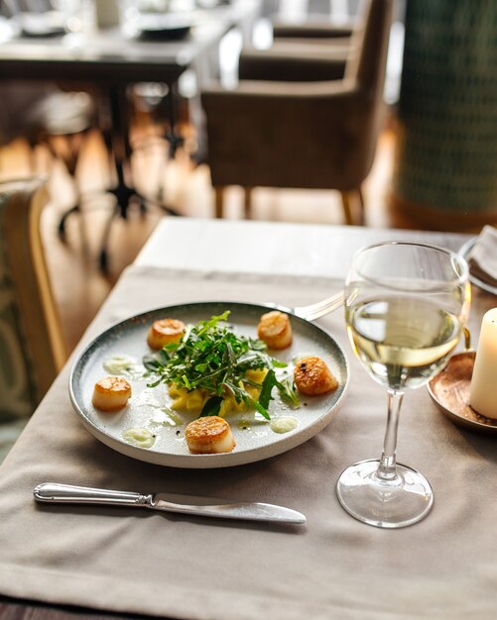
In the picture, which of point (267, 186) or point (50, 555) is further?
point (267, 186)

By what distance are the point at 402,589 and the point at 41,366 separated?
840 millimetres

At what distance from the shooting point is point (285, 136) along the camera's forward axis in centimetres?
257

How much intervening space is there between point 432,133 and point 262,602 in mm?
2744

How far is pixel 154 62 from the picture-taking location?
2.38 metres

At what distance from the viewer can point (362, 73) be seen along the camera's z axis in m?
2.46

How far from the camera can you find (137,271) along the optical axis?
1.05 metres

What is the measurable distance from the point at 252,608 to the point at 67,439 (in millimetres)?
278

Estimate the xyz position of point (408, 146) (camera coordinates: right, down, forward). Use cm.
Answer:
(72, -74, 309)

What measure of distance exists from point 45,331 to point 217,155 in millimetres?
1601

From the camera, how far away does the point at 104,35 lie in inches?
112

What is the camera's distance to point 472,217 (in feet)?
10.2

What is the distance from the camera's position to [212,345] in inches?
29.5

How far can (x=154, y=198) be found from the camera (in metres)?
3.47

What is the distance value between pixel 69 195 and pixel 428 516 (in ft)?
10.5

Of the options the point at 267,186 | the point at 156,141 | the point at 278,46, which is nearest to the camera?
the point at 267,186

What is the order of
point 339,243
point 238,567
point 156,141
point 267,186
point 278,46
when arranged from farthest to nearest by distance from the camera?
point 156,141
point 278,46
point 267,186
point 339,243
point 238,567

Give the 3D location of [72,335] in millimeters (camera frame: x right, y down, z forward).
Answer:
(-596, 86, 2338)

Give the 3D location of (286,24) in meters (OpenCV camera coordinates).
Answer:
(0.19, -1.43, 3.45)

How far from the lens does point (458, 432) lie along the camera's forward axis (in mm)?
715

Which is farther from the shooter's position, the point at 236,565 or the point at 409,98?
the point at 409,98

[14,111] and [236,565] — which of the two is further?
[14,111]

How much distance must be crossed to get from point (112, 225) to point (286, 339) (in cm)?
245
